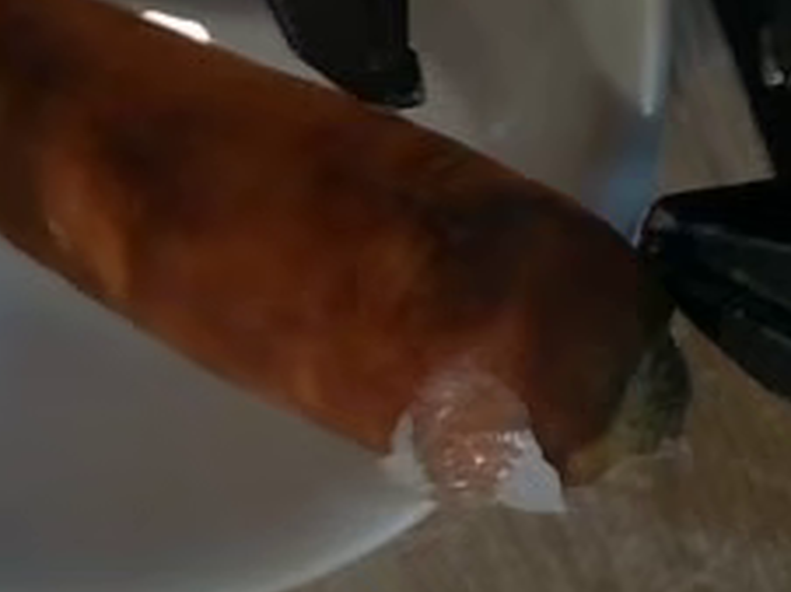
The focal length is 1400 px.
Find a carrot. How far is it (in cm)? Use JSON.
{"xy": [365, 271], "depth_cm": 11.4}
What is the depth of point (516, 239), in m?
0.11
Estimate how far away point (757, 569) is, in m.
0.23
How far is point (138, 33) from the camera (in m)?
0.14
